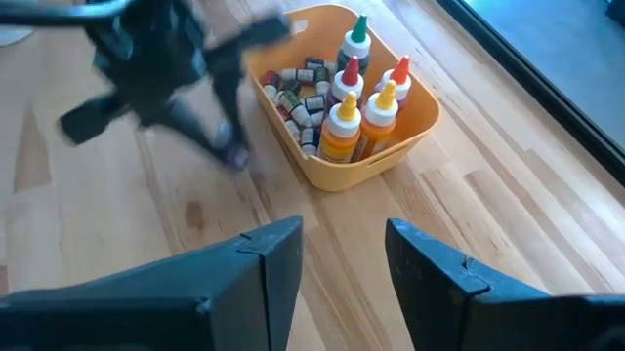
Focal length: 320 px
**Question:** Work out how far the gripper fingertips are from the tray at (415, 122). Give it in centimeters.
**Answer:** 25.5 cm

